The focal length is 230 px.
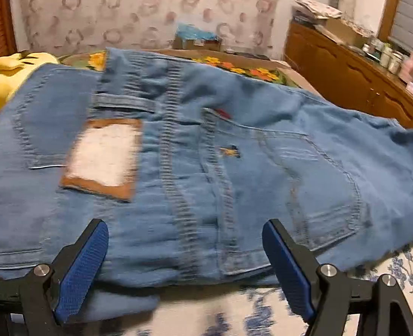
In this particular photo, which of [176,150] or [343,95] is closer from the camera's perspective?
[176,150]

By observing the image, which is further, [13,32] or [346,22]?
[346,22]

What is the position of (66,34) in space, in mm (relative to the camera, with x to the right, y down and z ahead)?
(-1037, -1021, 1329)

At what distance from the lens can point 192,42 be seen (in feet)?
4.880

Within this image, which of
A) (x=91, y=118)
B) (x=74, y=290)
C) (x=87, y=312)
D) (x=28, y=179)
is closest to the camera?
(x=74, y=290)

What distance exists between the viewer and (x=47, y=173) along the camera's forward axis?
14.3 cm

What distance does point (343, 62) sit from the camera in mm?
1308

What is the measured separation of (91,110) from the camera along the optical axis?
179 millimetres

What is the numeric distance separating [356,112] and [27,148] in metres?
0.471

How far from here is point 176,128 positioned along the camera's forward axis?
0.654 feet

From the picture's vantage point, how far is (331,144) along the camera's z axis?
27.2 cm

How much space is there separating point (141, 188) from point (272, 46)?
210.5 centimetres

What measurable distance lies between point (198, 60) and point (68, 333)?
1187 mm

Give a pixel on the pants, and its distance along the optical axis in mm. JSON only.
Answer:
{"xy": [190, 174], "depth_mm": 182}

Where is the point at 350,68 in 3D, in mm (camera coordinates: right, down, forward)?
(984, -652, 1265)

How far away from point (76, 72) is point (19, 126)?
0.095 metres

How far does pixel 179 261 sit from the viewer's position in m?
0.133

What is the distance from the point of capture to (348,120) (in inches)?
13.10
